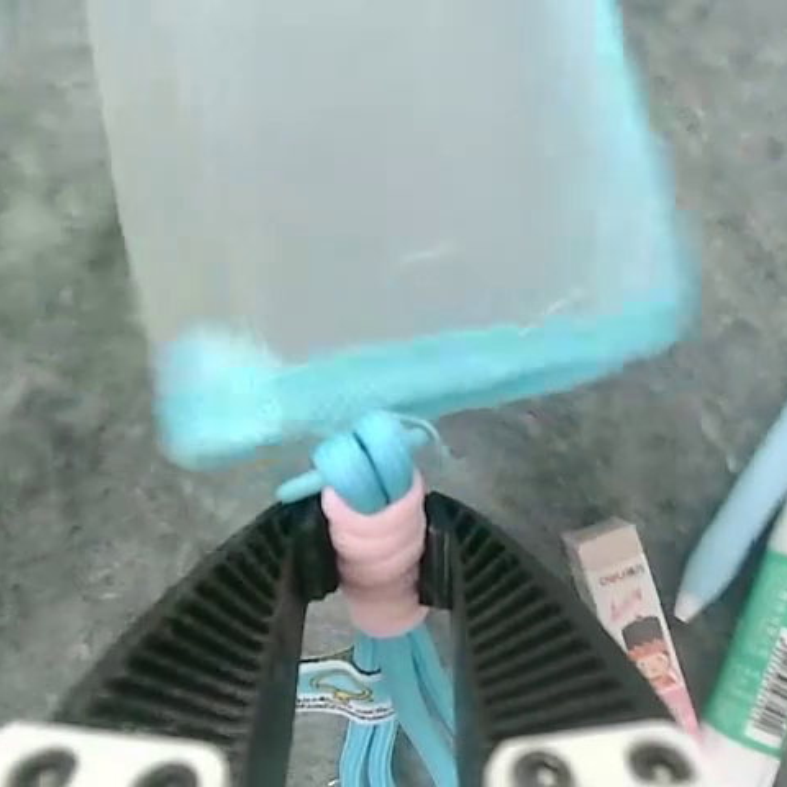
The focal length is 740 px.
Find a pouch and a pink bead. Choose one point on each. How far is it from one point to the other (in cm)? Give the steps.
Pouch: pixel (381, 181), depth: about 20.3 cm
Pink bead: pixel (377, 574), depth: about 12.5 cm
Difference across the image: about 8.9 cm
Depth difference = 20.3 - 12.5 = 7.8 cm
Distance = sqrt(difference across the image^2 + depth difference^2) = sqrt(8.9^2 + 7.8^2) = 11.8 cm
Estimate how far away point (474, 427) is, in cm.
20.5
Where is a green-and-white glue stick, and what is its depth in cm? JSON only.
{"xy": [782, 640], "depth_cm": 18.9}
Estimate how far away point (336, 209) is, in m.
0.200
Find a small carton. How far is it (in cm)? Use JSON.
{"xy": [628, 622], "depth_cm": 18.4}
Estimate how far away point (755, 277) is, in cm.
21.6
